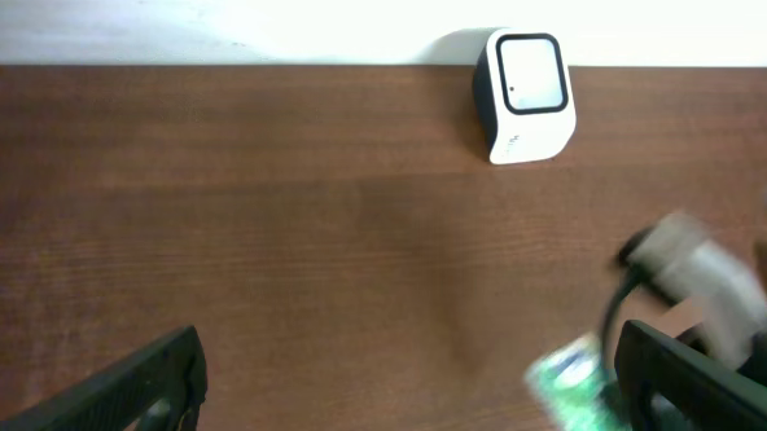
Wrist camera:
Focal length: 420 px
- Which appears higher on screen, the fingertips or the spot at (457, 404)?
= the fingertips
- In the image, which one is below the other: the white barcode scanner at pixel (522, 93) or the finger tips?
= the finger tips
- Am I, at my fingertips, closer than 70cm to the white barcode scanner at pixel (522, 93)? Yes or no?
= yes
